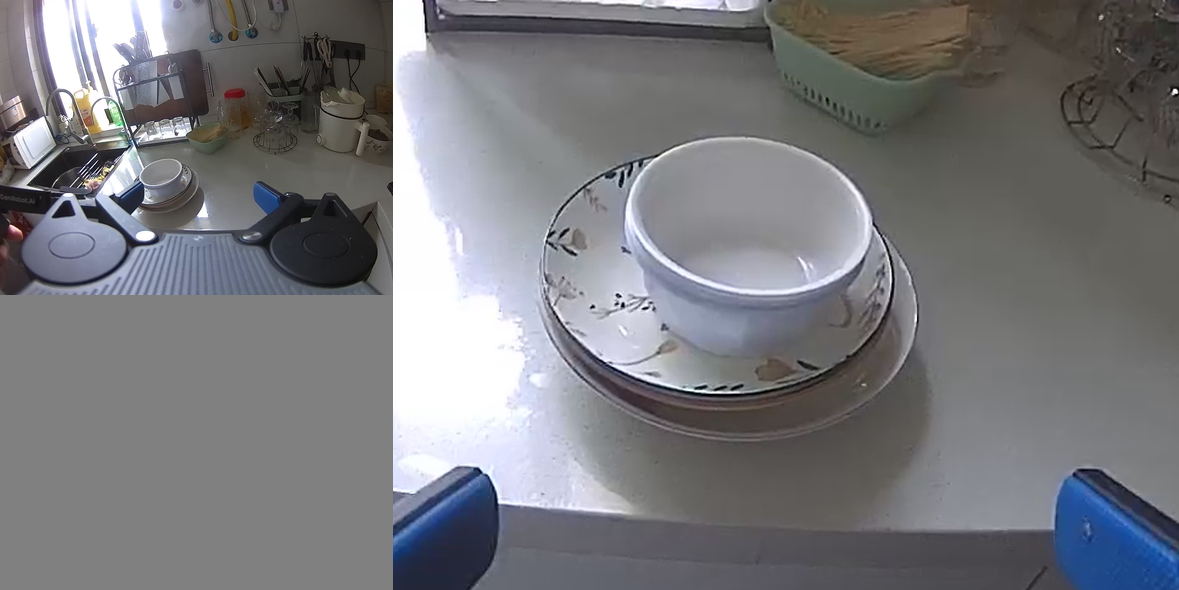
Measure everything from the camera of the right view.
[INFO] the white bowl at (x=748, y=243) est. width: 121 millimeters
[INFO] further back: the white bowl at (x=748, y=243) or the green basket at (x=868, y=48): the green basket
